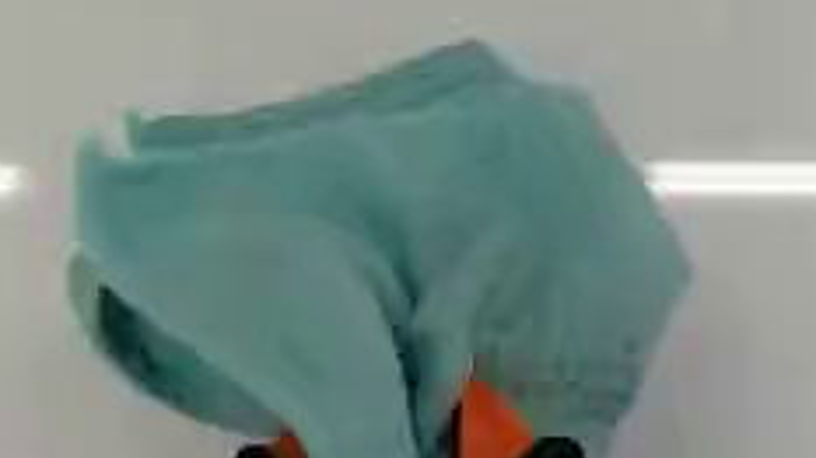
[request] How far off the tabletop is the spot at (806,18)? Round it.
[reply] 0 centimetres
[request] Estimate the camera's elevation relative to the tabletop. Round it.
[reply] 26 centimetres
